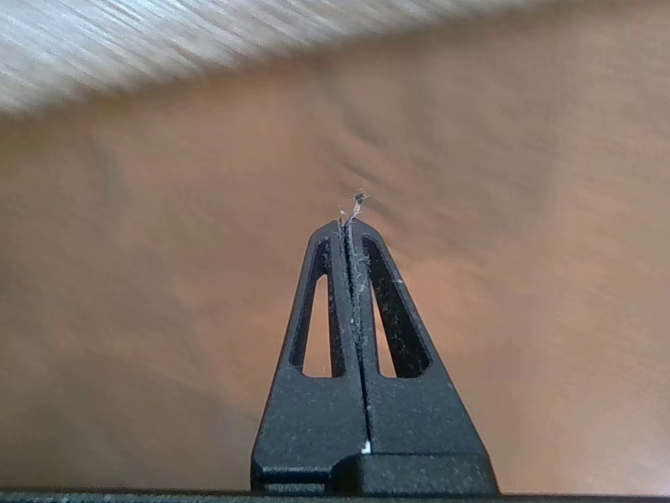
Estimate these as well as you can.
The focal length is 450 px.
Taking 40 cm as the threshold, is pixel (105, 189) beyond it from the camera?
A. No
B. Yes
A
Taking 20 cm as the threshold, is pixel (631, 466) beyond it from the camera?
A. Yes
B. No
A
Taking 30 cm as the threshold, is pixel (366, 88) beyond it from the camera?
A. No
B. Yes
A
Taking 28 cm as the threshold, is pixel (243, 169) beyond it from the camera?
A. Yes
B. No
B
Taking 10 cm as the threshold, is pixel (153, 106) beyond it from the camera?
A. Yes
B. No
A
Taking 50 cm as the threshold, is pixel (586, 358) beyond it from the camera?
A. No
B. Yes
A
